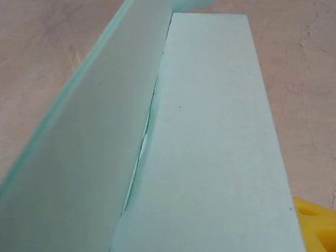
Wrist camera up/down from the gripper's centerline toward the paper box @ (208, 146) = up
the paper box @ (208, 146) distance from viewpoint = 3.0 inches
